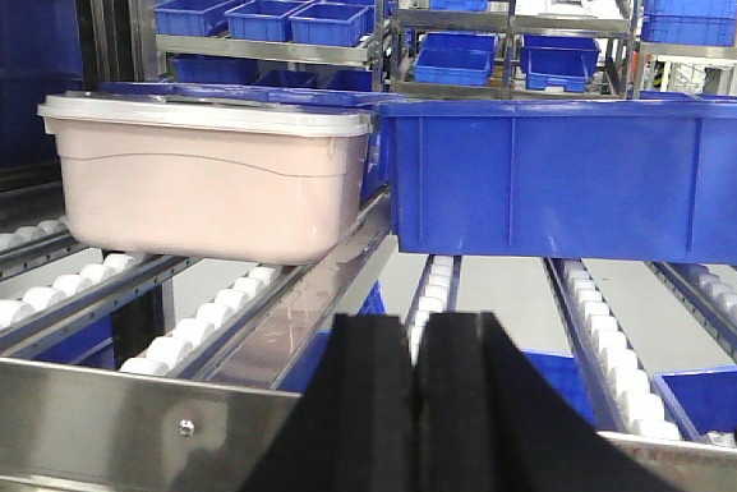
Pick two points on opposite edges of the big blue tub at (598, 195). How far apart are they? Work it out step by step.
Actual span ≈ 17.3 cm
Edge pixels: (598, 101), (598, 257)
Span in pixels = 257 - 101 = 156 px
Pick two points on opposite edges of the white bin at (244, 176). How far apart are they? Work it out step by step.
Actual span ≈ 29.1 cm
Edge pixels: (60, 162), (360, 186)
Span in pixels = √((360 - 60)² + (186 - 162)²) = 301 px
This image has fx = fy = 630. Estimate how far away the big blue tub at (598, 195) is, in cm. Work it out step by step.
Distance from the camera = focal length · actual span / span in pixels = 630 · 17.3 / 156 = 69.9 cm
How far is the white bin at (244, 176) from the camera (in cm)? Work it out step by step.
Distance from the camera = focal length · actual span / span in pixels = 630 · 29.1 / 301 = 60.9 cm
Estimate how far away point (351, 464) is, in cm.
7.6
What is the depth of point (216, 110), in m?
0.564
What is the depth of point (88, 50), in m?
0.920
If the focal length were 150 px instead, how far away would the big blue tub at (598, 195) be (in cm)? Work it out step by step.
Distance from the camera = focal length · actual span / span in pixels = 150 · 17.3 / 156 = 16.6 cm
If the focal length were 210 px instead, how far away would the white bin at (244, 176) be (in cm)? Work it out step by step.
Distance from the camera = focal length · actual span / span in pixels = 210 · 29.1 / 301 = 20.3 cm
